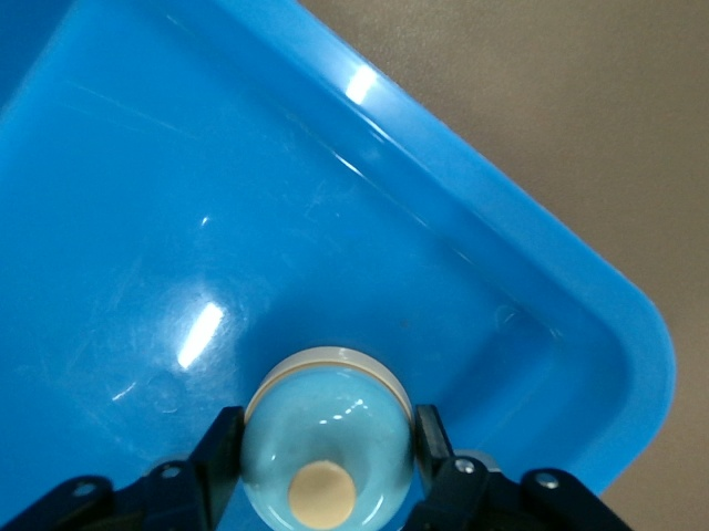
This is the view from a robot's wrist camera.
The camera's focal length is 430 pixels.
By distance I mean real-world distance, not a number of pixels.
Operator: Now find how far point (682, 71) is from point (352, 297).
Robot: 14.4 centimeters
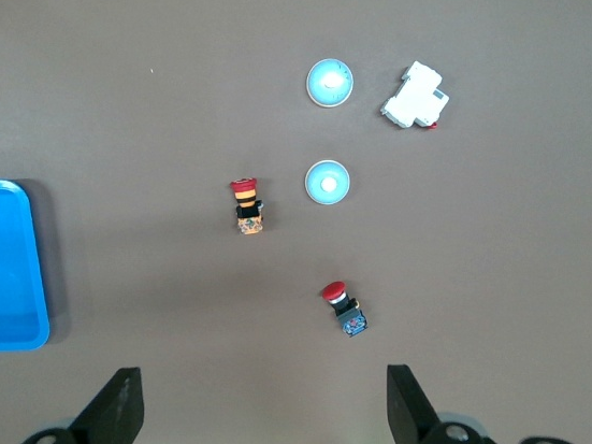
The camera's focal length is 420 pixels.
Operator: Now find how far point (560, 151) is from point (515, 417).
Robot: 42.8 centimeters
